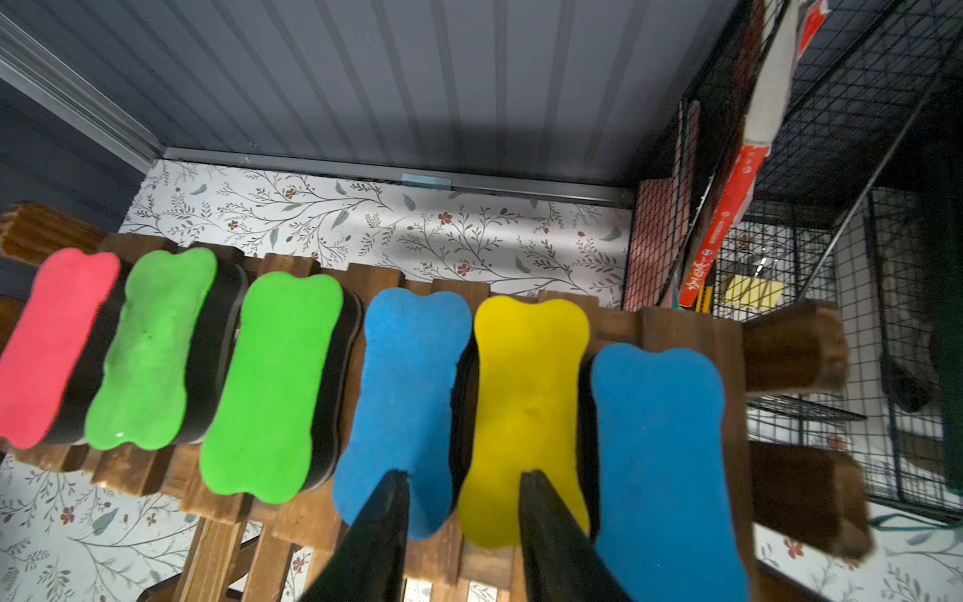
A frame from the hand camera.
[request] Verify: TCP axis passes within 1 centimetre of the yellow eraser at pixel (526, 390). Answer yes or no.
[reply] No.
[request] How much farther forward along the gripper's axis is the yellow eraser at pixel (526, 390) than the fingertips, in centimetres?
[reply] 2.0
